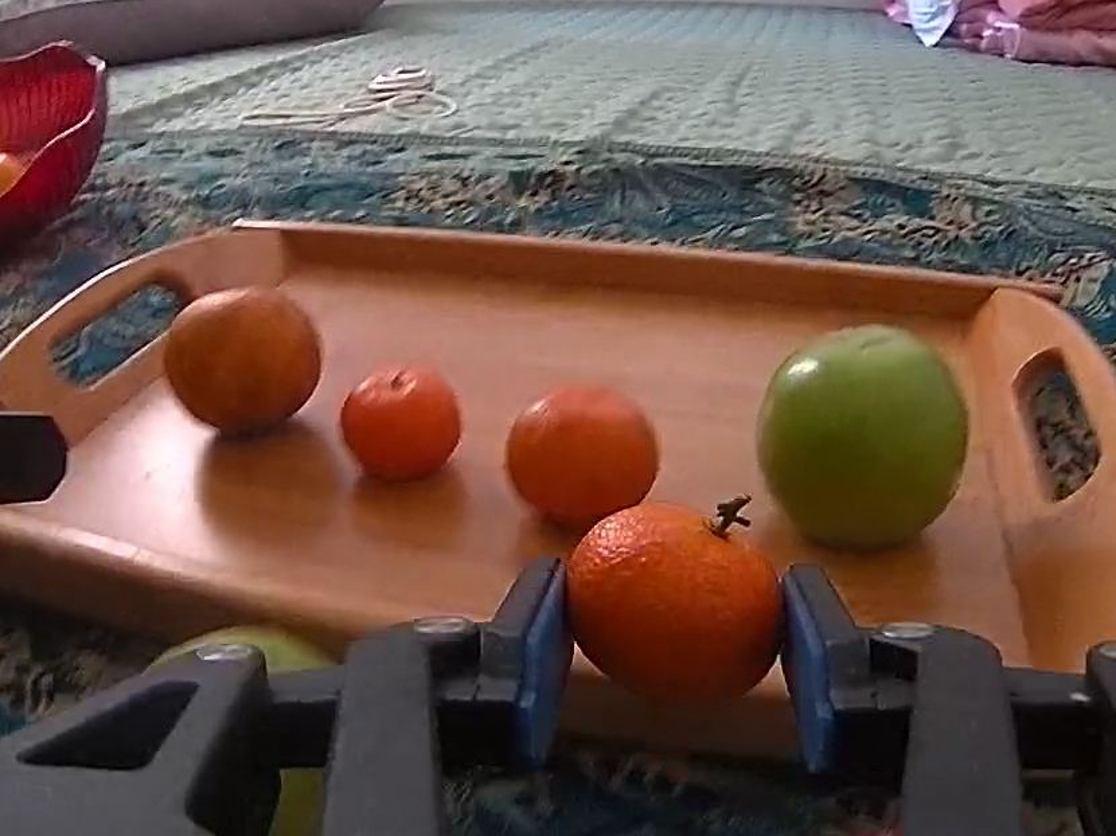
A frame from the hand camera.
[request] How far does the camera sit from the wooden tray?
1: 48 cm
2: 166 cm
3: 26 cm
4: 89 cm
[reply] 3
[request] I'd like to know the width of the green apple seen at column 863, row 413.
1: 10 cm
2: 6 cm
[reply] 2
